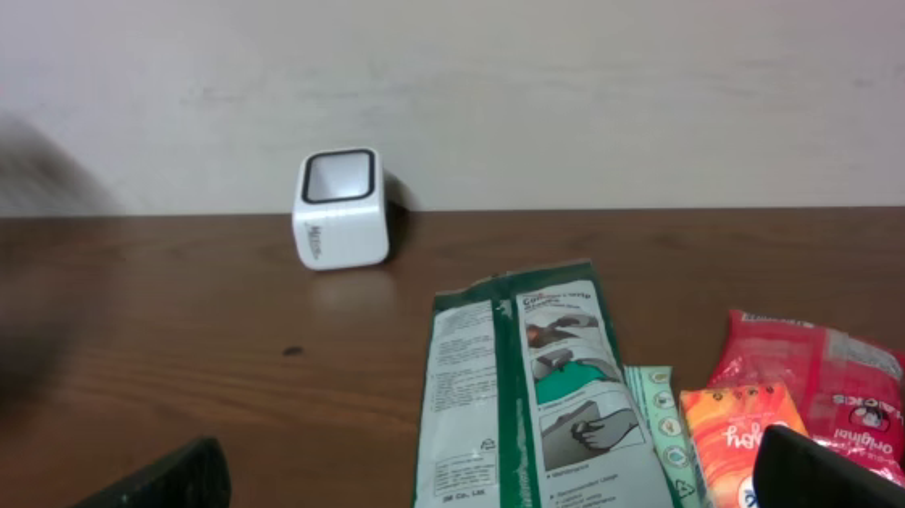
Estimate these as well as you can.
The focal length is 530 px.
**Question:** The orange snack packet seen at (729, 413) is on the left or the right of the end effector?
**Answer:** right

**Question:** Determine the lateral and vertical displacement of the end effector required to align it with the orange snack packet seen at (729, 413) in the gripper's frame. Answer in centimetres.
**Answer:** right by 12.1 / down by 9.1

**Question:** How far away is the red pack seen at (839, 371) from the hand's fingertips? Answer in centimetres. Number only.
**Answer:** 28.3

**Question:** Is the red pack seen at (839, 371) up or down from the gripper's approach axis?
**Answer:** down

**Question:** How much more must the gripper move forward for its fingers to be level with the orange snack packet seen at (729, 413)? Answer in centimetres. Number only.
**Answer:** 13.6

